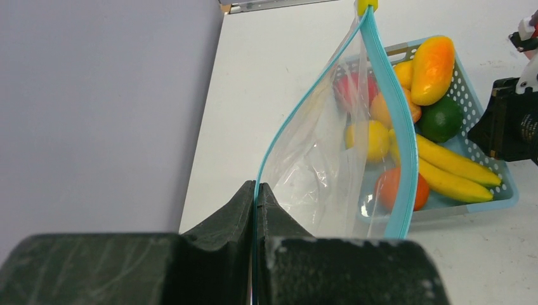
The Euclidean distance from the food @ (x=434, y=60) to the basket @ (x=441, y=206) measures nine inches.
The physical length of the food @ (x=434, y=60) comes to roughly four inches.
The z-distance from the camera to the food @ (x=434, y=60) is sixteen inches.
